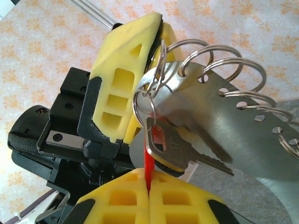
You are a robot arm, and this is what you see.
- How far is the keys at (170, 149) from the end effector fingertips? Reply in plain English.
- Measured at the fingertips, my distance to the keys at (170, 149) is 2.3 centimetres.
